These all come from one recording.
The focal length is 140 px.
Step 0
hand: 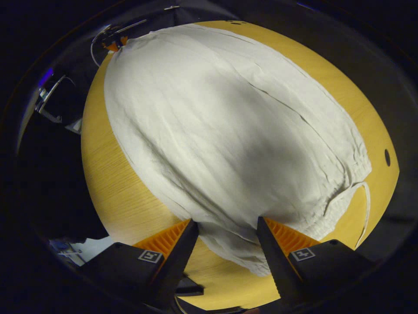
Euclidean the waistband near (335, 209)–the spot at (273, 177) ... 12.2 cm
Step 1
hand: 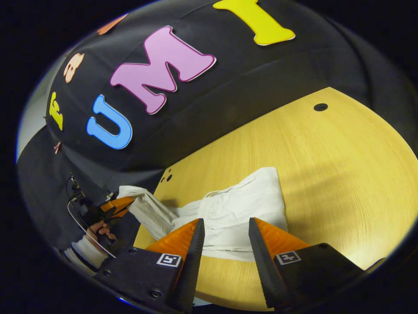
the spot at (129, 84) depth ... 41.4 cm
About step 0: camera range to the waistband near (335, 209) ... 12.1 cm
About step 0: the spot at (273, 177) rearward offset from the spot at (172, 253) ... 6.5 cm
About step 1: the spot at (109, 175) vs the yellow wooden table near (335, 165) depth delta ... 63.8 cm
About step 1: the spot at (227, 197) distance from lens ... 33.5 cm
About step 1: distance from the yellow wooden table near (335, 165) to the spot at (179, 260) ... 31.0 cm
